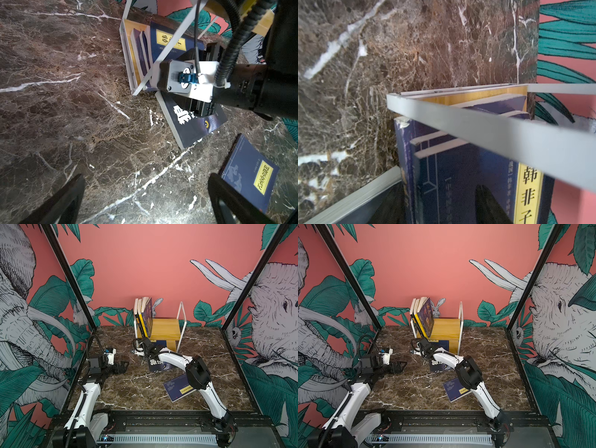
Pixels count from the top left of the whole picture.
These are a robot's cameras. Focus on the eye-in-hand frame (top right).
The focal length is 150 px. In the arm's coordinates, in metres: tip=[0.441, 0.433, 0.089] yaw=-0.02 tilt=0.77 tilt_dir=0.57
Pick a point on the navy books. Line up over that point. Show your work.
Navy books: pixel (453, 178)
Going straight down, the gripper lands at: (436, 195)
Error right in the image ≈ 0.011 m
Error up in the image ≈ 0.007 m
Image right, in the arm's axes = (cos(yaw), sin(yaw)) = (cos(-0.02), sin(-0.02)) = (1.000, -0.020)
Image up, in the arm's axes = (-sin(yaw), cos(yaw)) = (0.020, 1.000)
Move = error right × image right + error up × image up = 0.011 × (1.000, -0.020) + 0.007 × (0.020, 1.000) = (0.011, 0.007) m
Target = tip + move = (0.441, 0.433) + (0.011, 0.007) = (0.452, 0.440) m
Length of the move = √(0.011² + 0.007²) = 0.013 m
Lined up to begin with (within 0.02 m)? 0.013 < 0.02, so yes
